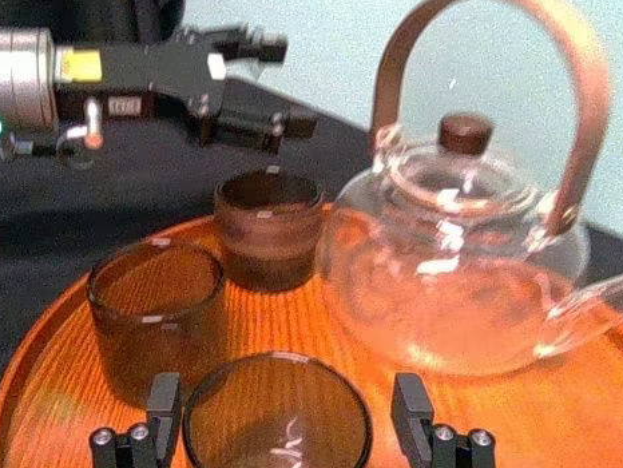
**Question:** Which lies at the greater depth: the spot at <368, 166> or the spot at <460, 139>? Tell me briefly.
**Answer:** The spot at <368, 166> is further away.

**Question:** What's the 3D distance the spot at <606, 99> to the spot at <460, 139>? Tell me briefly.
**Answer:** Approximately 6.6 cm.

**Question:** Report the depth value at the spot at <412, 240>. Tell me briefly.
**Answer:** 27.1 cm.

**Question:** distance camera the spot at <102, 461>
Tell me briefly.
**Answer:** Looks like 14.1 cm.

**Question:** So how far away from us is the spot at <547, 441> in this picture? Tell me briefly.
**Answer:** Looks like 25.4 cm.

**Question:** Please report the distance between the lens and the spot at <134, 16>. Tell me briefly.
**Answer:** 90.3 cm, roughly.

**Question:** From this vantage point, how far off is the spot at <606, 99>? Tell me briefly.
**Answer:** Estimated at 22.6 cm.

